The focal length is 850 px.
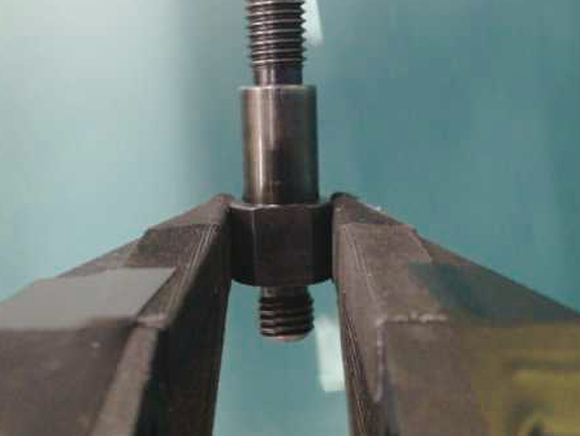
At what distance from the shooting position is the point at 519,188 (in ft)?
0.733

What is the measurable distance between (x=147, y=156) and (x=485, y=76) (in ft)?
0.302

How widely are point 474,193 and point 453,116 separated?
0.069 ft

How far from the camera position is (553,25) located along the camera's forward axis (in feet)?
0.725

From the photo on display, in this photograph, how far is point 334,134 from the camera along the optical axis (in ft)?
0.737

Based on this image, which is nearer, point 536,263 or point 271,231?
point 271,231

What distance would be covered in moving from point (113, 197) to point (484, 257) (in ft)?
0.325

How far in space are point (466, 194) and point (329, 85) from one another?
0.046 meters

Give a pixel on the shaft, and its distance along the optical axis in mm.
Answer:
(280, 130), 150 mm

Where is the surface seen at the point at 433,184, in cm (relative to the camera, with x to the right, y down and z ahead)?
(3.8, -0.9, 22.4)

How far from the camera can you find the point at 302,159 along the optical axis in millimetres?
152

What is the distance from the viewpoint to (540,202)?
22.4 centimetres

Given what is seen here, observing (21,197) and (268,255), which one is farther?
(21,197)

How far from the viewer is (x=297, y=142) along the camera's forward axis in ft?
0.496

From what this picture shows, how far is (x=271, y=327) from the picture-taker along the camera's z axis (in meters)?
0.155

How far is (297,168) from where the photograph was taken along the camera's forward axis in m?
0.152

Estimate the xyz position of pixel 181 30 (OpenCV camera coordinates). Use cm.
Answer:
(-2.9, -5.0, 22.6)
